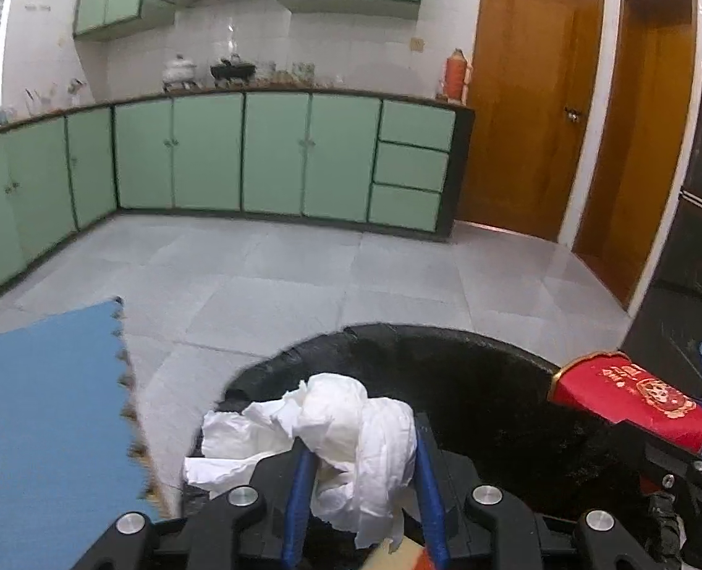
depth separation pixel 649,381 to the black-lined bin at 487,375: 0.2 metres.
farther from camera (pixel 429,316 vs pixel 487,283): Pixel 487,283.
